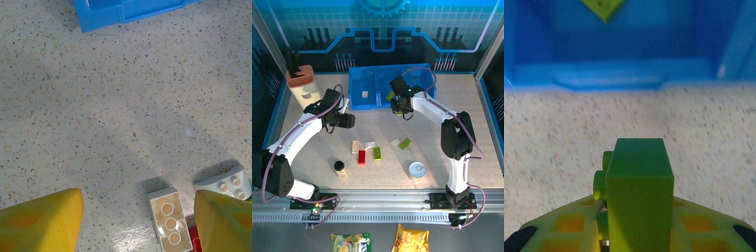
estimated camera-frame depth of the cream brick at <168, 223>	8.3 inches.
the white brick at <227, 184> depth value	8.5 inches.
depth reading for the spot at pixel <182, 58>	9.3 inches.
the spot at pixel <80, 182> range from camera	8.9 inches.
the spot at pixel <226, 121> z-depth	9.4 inches.
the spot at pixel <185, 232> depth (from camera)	8.3 inches.
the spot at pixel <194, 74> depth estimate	9.4 inches.
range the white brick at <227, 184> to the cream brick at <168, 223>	3.0 inches.
